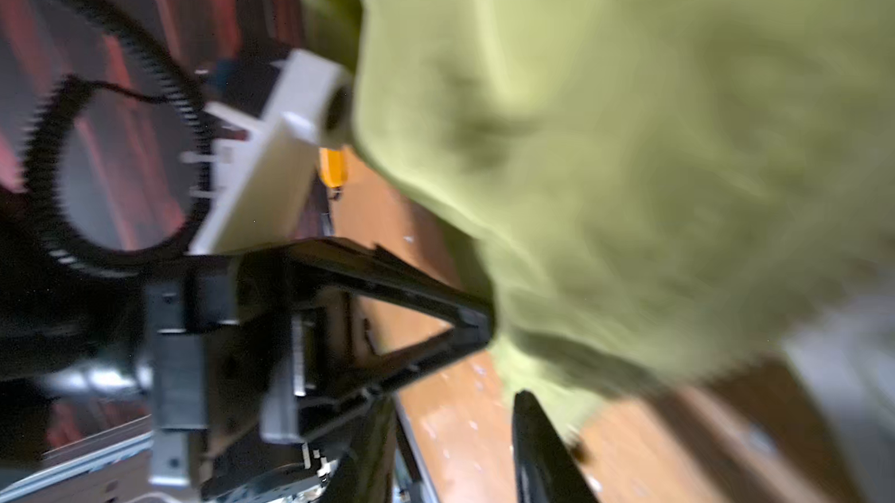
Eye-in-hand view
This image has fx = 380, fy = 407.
**Question:** What is the fingertip distance to the fabric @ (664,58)? In centimetres, please. Return JSON.
**Answer:** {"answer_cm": 8.5}

